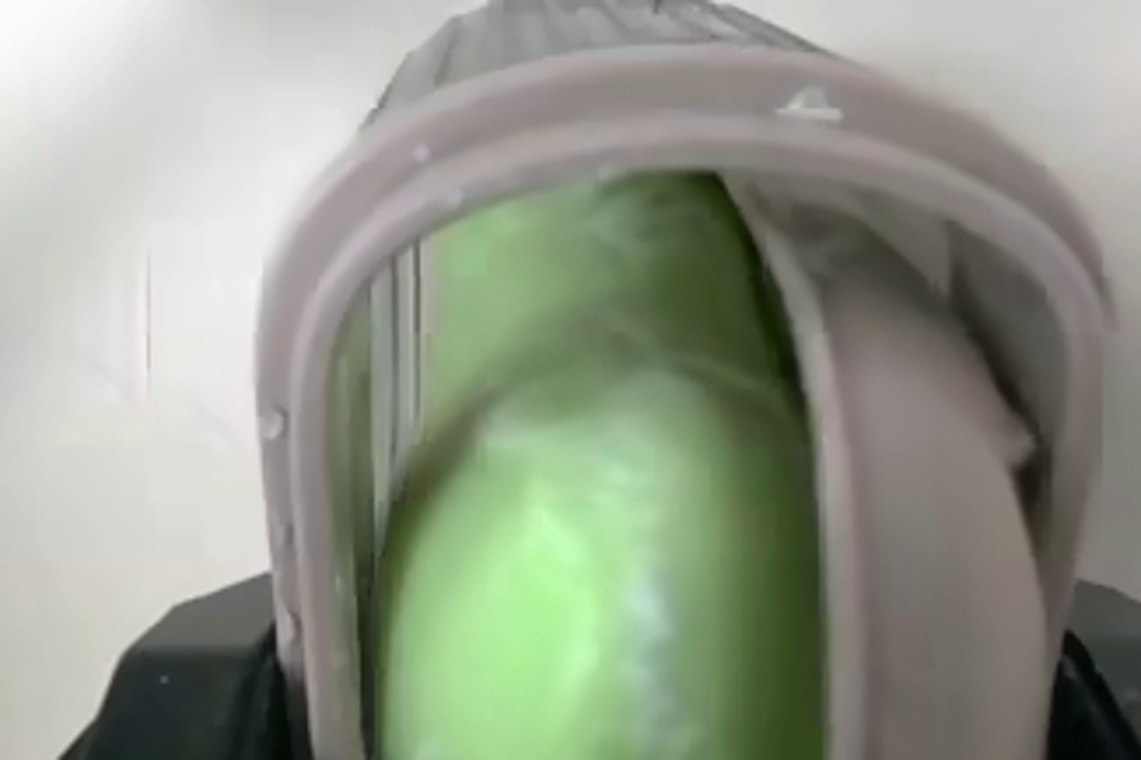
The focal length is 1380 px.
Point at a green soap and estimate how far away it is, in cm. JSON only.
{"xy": [600, 590], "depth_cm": 5.9}
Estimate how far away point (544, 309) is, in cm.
6.7
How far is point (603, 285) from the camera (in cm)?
6.6
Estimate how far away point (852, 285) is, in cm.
6.2
